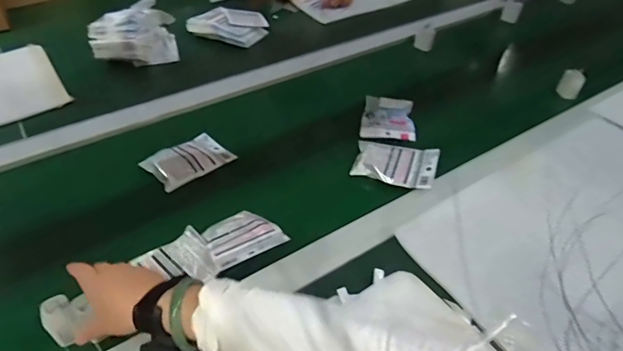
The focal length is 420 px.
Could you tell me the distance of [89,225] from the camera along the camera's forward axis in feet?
2.527

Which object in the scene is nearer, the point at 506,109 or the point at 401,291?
the point at 401,291

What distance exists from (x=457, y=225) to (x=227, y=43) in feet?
2.178

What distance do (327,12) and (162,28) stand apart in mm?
450

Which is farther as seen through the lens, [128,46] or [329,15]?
[329,15]

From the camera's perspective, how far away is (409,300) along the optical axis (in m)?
0.535

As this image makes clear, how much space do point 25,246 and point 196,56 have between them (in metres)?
0.559

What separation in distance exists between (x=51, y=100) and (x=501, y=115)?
3.933 ft

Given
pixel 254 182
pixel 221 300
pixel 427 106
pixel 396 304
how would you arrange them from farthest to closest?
pixel 427 106 → pixel 254 182 → pixel 396 304 → pixel 221 300

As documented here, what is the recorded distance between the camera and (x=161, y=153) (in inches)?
27.15

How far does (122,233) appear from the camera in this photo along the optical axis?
0.786 m

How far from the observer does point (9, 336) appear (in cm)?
67.7

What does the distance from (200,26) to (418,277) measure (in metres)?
0.774

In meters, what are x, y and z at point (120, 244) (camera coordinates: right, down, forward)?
(-0.359, 0.130, 0.783)

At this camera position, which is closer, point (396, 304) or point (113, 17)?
point (396, 304)

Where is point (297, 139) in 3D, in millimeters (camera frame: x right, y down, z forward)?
(-24, -60, 702)

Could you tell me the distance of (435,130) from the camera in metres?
1.631

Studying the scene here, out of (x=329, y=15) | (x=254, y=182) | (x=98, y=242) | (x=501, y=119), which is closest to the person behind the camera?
(x=254, y=182)

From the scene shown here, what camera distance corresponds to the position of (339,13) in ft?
3.794

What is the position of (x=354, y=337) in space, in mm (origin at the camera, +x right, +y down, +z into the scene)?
(33, 125, 331)

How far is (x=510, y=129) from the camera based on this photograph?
4.394 feet

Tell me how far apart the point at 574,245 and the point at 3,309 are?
93.1 centimetres

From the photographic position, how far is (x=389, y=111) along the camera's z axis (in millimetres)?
809
